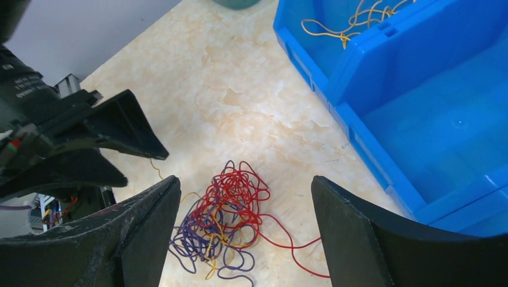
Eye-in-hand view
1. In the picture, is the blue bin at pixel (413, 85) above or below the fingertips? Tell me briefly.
In the picture, the blue bin at pixel (413, 85) is above the fingertips.
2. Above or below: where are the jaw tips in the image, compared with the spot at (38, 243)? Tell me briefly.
The jaw tips appear above the spot at (38, 243) in the image.
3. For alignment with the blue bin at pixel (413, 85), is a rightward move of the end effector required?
Yes.
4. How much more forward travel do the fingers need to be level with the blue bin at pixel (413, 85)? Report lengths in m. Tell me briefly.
Approx. 0.171 m.
